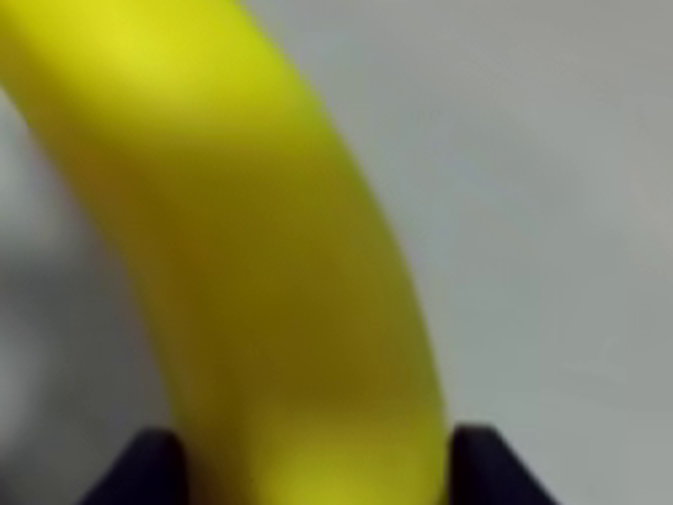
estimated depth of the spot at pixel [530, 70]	40.3 centimeters
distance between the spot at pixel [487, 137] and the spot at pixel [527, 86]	2.6 centimeters
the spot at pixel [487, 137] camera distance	41.0 centimeters
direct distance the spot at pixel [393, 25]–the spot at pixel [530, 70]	5.7 centimeters
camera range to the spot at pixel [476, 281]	39.1 centimeters
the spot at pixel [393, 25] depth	40.6 centimeters
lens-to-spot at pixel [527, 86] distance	40.5 centimeters
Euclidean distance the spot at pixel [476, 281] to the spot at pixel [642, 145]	9.0 centimeters
